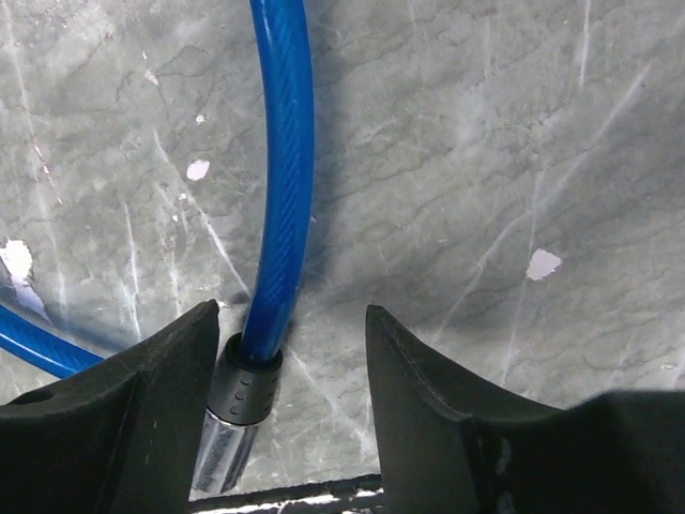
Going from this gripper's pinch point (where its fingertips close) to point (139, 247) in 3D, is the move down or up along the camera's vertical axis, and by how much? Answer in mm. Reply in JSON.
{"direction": "up", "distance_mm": 21}

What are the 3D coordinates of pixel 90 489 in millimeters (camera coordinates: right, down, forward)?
(-31, 29, 55)

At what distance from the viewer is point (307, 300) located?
0.153m

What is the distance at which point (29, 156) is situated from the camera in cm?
14.0

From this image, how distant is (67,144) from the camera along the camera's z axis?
0.137m

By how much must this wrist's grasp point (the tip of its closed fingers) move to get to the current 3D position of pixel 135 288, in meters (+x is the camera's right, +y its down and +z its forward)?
(-0.056, -0.007, 0.009)

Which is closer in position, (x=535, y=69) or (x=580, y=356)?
(x=535, y=69)

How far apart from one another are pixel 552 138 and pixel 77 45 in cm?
13.3

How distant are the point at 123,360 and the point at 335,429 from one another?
0.346ft

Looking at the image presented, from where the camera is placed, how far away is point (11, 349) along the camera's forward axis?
15.6 cm

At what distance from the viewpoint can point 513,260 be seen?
5.56 inches

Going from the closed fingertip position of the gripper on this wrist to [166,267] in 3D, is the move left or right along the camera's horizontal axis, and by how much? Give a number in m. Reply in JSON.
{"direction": "left", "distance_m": 0.043}

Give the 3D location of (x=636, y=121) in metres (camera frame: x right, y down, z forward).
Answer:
(0.074, -0.034, 0.123)

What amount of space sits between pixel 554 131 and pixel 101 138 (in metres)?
0.129

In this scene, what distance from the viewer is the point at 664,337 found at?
0.148m

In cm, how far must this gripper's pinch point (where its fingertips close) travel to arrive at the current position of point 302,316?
0.9

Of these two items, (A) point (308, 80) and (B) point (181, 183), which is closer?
(A) point (308, 80)

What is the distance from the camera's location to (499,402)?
0.072m

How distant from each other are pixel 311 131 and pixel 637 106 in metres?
0.082

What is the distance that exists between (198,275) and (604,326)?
0.129 meters

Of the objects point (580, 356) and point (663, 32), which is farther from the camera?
point (580, 356)

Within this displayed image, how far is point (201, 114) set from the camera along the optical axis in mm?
130

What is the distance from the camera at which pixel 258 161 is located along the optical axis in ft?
0.442

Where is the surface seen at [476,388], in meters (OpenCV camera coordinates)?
(0.022, 0.022, 0.080)
